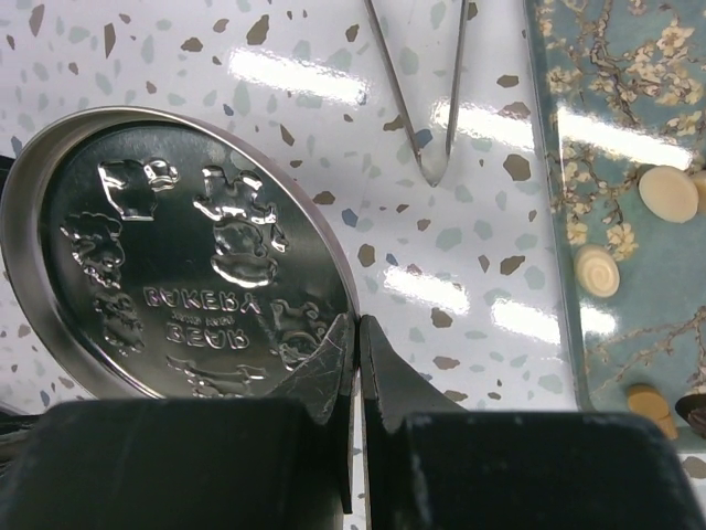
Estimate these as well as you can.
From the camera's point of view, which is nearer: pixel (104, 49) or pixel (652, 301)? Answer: pixel (652, 301)
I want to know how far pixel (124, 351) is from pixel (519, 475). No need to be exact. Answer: 19 cm
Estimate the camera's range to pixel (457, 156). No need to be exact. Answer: 31 cm
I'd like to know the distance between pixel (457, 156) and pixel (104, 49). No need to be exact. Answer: 31 cm
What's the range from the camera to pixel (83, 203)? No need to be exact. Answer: 16 cm
